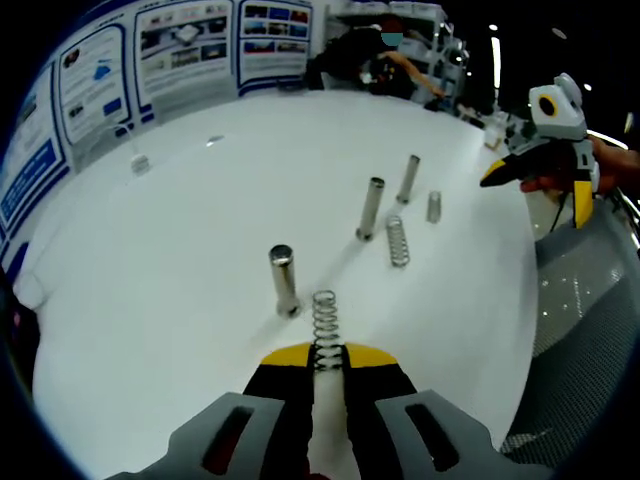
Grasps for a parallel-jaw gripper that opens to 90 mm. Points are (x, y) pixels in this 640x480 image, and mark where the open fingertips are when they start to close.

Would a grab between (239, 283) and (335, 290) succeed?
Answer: Yes

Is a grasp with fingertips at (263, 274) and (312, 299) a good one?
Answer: Yes

